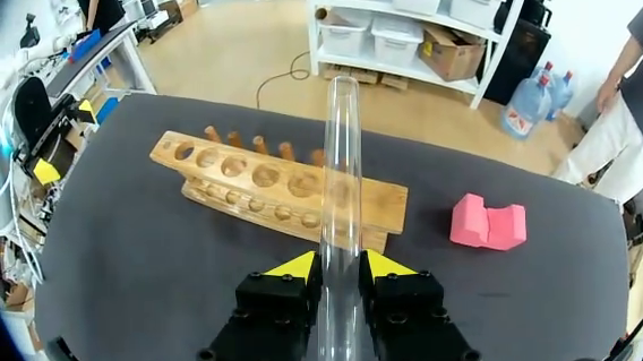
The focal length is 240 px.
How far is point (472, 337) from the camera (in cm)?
17.3
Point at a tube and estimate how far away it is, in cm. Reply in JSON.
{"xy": [341, 304], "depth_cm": 10.1}
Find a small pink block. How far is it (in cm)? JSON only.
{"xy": [479, 225], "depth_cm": 20.7}
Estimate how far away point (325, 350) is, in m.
0.091
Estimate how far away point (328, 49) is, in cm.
142.7
